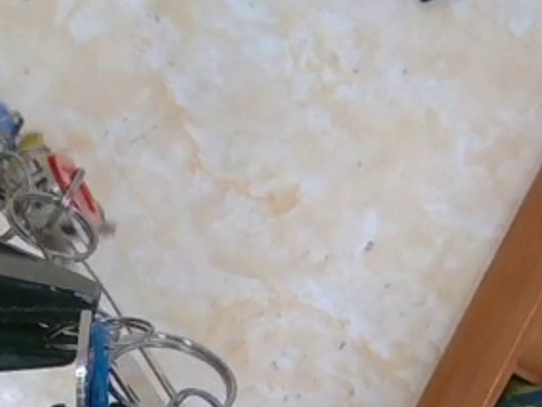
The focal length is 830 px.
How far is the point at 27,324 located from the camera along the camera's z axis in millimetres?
132

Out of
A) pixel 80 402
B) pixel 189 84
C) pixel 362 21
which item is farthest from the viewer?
pixel 362 21

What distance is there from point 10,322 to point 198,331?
0.305 meters

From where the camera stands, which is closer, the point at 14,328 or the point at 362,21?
the point at 14,328

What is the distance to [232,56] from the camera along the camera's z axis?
42.7 cm

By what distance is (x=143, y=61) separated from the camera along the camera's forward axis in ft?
1.341

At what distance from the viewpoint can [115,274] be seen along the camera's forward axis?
41.0 centimetres

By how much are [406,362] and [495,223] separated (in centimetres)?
9.3

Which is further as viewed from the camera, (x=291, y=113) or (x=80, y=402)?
(x=291, y=113)

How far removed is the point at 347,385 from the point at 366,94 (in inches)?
6.24

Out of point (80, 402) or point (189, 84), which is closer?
point (80, 402)

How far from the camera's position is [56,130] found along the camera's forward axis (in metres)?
0.393

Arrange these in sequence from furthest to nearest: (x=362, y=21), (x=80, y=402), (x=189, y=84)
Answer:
(x=362, y=21), (x=189, y=84), (x=80, y=402)

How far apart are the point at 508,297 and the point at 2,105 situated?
286 mm

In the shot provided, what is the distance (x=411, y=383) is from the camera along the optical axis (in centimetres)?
48.4

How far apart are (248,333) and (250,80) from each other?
131mm

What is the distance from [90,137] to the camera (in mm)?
400

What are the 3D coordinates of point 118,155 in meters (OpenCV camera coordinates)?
(-0.076, -0.024, 0.407)

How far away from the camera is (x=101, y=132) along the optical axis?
1.321ft

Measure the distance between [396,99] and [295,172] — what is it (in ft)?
0.223

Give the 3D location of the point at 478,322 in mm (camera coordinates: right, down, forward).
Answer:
(113, 67, 480)

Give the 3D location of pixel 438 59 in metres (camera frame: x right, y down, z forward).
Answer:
(0.086, -0.075, 0.474)

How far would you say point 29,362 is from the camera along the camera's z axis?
0.430 feet
